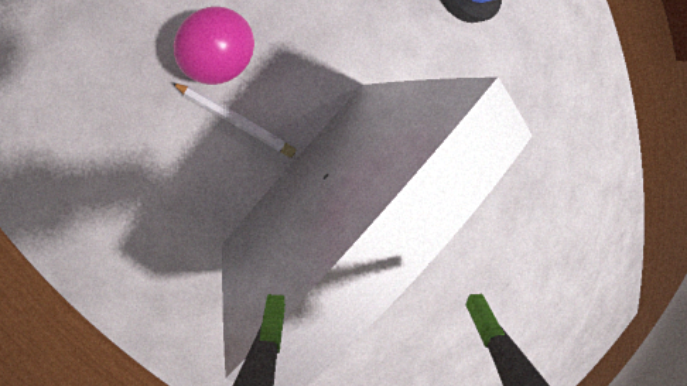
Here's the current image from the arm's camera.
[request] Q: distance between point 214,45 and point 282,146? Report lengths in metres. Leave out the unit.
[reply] 0.12
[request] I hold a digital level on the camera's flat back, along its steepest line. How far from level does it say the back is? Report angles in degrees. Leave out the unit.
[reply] 24
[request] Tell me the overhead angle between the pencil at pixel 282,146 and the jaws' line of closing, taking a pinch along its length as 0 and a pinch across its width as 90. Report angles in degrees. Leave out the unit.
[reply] 32
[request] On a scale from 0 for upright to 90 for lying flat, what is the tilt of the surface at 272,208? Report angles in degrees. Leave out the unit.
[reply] 0
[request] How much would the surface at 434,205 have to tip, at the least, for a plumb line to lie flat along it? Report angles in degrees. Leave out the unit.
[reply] 90
